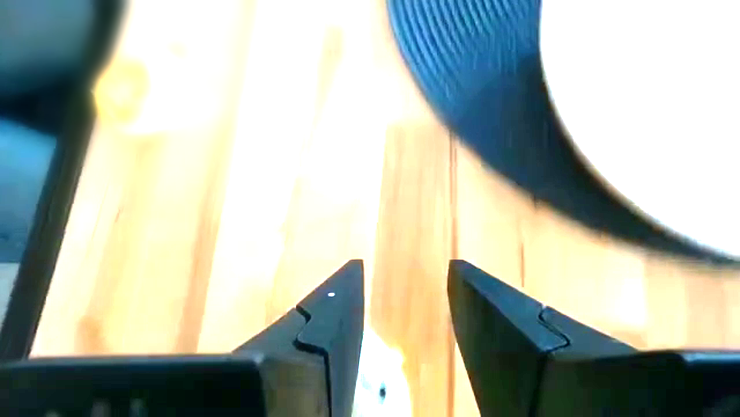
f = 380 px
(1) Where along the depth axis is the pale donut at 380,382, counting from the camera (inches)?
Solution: 5.9
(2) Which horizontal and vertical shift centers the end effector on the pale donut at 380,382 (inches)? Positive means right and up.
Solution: -0.4, -2.4
